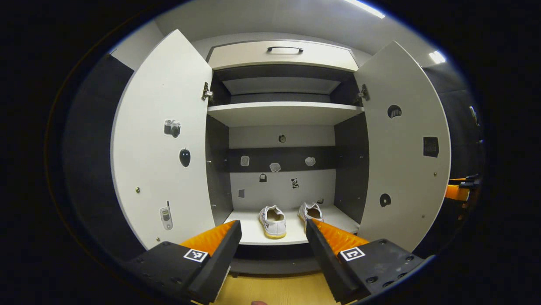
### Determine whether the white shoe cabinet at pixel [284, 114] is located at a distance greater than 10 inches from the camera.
yes

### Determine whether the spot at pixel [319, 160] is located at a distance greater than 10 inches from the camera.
yes

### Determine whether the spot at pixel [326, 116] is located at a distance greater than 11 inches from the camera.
yes

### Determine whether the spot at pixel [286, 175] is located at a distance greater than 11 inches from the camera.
yes

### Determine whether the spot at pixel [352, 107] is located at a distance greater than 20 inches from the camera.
no

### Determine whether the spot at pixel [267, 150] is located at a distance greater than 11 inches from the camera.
yes

